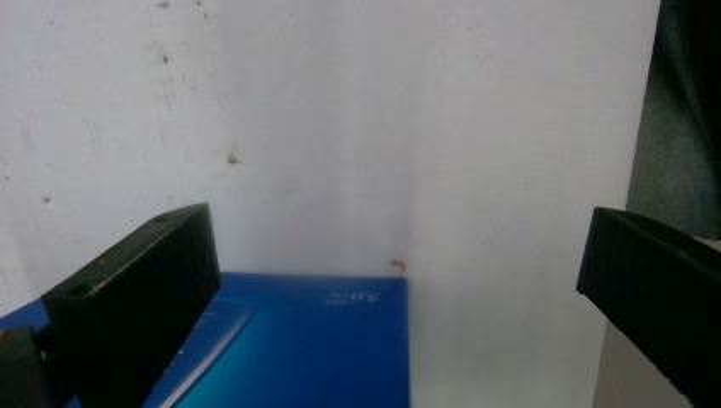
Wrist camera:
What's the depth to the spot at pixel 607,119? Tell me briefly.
Close to 0.221 m.
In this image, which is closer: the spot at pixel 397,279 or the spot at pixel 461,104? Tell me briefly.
The nearer one is the spot at pixel 461,104.
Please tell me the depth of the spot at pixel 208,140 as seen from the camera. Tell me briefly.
The depth is 0.250 m.
